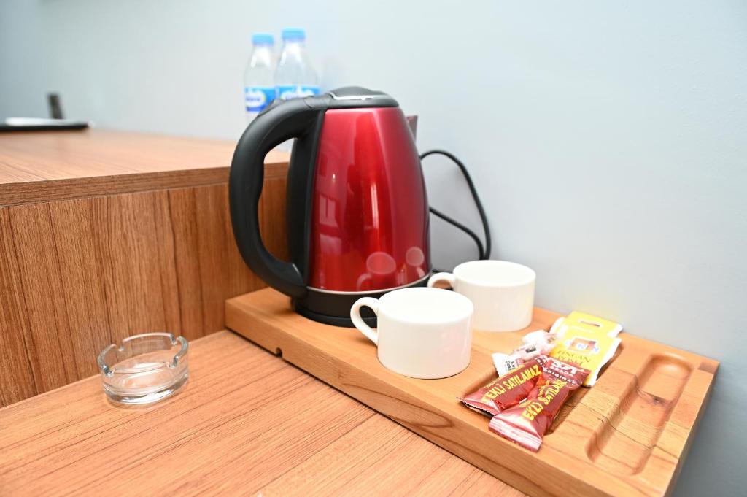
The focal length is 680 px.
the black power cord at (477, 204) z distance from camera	77.4 cm
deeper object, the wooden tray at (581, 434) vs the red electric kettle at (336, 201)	the red electric kettle
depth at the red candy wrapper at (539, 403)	53.8 cm
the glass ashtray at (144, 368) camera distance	65.7 cm
